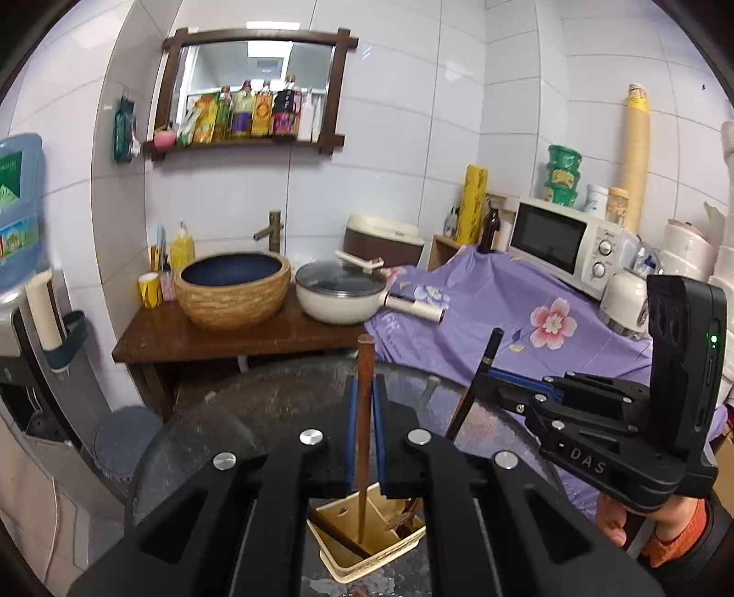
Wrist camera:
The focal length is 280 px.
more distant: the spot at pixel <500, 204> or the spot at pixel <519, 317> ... spot at pixel <500, 204>
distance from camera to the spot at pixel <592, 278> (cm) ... 66.5
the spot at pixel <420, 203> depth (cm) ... 122.5
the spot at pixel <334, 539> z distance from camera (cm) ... 20.5
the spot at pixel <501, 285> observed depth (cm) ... 93.5
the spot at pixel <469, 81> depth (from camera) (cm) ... 98.2
